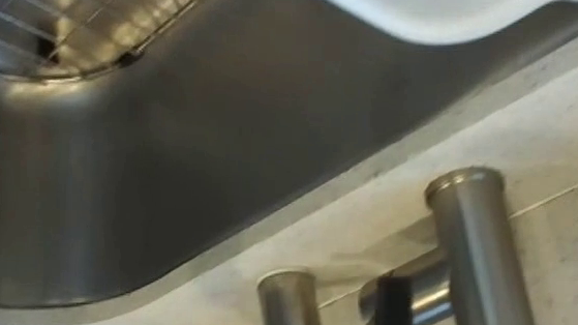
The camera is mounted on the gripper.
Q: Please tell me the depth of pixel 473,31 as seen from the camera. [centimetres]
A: 41.1 cm
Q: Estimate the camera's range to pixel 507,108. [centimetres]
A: 42.6 cm
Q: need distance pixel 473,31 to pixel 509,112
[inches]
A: 2.1 in
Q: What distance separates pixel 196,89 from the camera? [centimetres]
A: 64.5 cm
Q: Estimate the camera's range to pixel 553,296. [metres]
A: 0.497 m
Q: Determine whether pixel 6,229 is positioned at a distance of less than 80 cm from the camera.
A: yep
